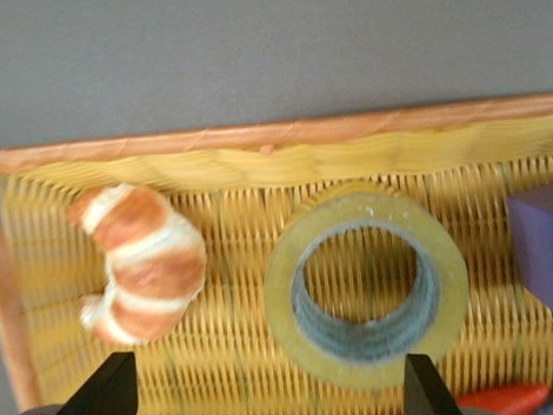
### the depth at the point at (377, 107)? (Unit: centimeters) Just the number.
27.8

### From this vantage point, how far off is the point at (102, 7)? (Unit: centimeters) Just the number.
28.6

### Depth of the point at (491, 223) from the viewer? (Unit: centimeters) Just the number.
27.3

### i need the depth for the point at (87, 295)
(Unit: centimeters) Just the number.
29.4

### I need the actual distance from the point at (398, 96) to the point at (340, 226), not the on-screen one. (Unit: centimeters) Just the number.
9.6

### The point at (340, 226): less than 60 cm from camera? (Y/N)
Y

